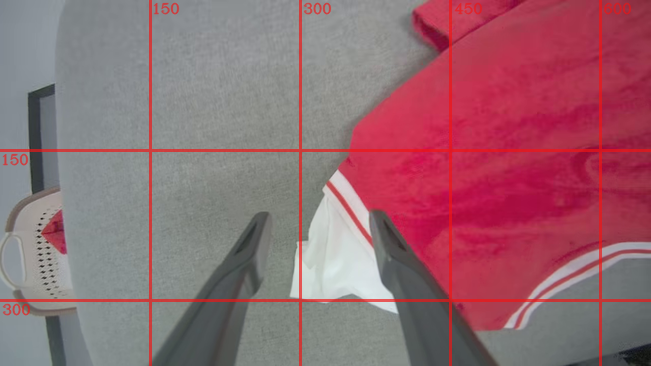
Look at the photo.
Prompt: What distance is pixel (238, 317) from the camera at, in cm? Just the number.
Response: 6.9

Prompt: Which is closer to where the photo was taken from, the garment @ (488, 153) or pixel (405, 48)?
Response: garment @ (488, 153)

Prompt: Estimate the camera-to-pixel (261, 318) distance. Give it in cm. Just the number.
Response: 20.7

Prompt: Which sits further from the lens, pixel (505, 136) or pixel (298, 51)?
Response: pixel (298, 51)

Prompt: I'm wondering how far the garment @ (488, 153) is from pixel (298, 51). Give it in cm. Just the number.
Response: 16.9

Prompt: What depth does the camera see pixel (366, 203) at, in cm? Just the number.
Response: 17.8

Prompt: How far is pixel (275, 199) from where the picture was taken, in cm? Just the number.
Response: 20.5

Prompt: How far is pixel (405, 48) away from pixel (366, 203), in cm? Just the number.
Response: 13.3

